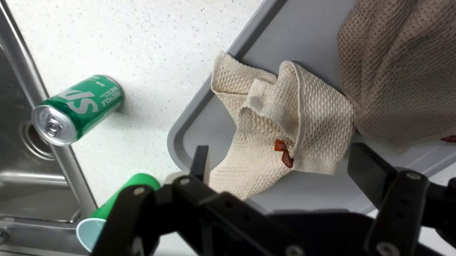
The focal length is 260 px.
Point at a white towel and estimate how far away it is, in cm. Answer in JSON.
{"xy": [320, 117], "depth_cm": 28.8}
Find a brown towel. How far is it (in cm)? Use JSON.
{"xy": [402, 71], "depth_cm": 23.7}
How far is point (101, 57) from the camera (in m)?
0.36
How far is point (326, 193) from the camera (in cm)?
39.8
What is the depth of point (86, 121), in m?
0.31
